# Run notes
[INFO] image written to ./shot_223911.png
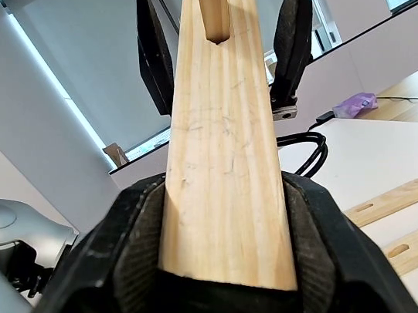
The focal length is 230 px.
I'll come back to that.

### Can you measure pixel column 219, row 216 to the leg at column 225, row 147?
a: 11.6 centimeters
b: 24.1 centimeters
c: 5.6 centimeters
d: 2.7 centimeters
d

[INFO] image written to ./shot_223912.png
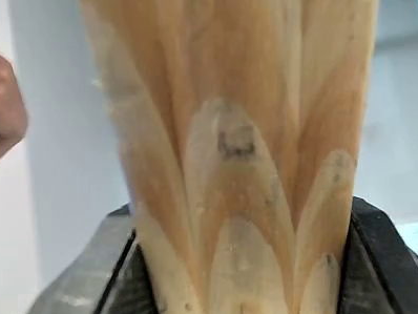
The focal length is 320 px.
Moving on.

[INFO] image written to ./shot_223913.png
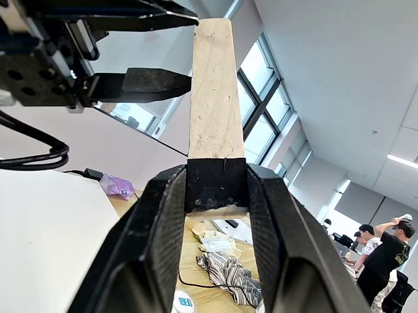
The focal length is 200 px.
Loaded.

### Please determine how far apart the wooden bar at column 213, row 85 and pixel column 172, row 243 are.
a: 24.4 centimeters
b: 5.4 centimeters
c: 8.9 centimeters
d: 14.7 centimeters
c

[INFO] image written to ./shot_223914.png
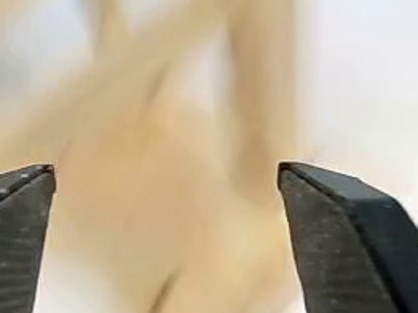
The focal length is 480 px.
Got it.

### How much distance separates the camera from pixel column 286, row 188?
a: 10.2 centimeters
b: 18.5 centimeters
a

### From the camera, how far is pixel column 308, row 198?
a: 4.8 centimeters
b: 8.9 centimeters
b

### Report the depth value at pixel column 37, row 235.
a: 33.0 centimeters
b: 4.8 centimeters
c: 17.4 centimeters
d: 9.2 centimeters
d

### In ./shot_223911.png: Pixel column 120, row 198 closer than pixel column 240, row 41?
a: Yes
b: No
a

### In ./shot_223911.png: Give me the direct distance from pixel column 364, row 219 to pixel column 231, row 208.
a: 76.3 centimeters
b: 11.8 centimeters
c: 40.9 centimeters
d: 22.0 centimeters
c

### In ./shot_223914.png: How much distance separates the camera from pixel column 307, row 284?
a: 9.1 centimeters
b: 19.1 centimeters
a

